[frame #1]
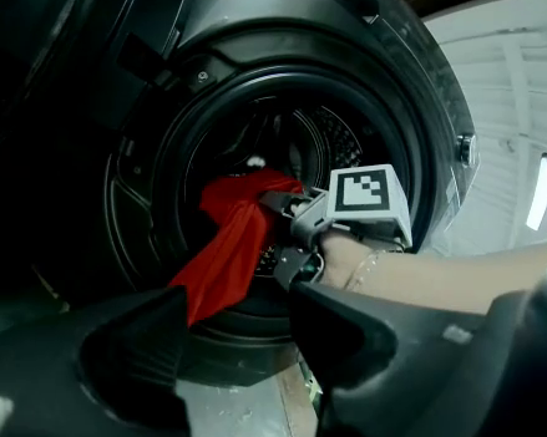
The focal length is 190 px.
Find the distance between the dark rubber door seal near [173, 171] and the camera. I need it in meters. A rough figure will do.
0.20
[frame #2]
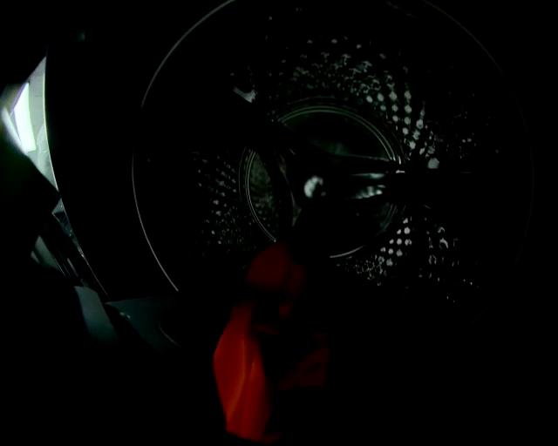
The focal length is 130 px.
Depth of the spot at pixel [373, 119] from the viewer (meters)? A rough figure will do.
0.24
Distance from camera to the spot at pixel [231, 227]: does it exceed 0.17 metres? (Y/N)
Y
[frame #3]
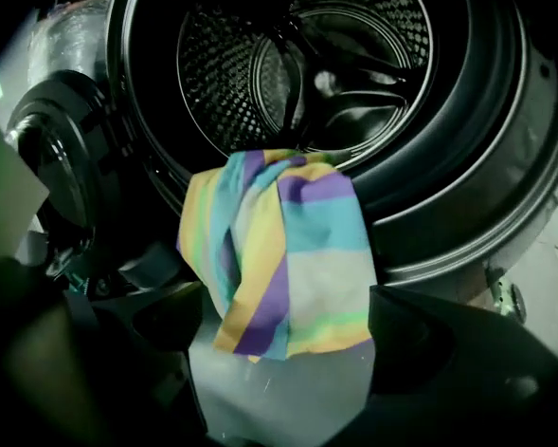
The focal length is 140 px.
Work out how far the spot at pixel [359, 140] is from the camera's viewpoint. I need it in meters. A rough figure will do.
0.40
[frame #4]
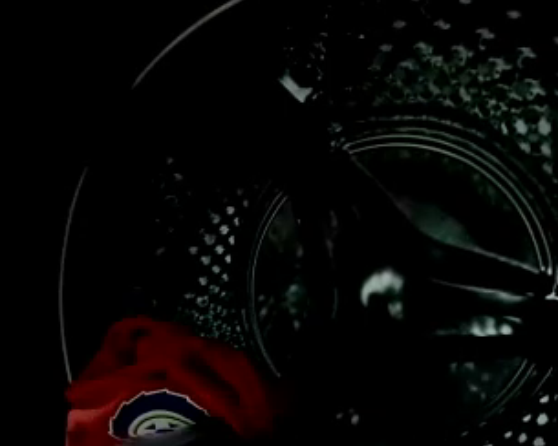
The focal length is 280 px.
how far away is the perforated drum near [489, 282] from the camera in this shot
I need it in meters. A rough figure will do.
0.32
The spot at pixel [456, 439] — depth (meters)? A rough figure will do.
0.30
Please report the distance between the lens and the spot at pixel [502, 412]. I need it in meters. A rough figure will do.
0.28
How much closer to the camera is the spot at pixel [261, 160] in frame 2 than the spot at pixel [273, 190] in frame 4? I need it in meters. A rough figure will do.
0.09
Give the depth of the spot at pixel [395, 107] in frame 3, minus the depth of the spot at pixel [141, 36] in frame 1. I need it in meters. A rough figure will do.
0.19
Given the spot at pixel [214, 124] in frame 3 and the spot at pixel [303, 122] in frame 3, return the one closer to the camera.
spot at pixel [214, 124] in frame 3
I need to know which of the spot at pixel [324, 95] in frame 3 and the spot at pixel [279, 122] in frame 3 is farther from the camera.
spot at pixel [279, 122] in frame 3
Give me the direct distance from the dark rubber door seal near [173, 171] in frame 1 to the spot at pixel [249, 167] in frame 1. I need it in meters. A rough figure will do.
0.49
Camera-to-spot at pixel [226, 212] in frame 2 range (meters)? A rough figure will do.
0.40
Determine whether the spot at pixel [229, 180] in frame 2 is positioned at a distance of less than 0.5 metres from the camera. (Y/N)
Y
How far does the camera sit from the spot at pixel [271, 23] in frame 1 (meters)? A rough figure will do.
0.14
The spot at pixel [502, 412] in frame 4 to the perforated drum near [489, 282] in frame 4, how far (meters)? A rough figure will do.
0.20
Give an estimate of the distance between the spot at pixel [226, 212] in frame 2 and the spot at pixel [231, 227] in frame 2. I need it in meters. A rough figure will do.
0.05
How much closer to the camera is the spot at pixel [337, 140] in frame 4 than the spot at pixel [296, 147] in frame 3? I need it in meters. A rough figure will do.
0.08
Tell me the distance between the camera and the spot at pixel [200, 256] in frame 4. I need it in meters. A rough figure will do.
0.42
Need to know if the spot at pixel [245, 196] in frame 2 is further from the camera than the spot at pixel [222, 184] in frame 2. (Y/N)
Y
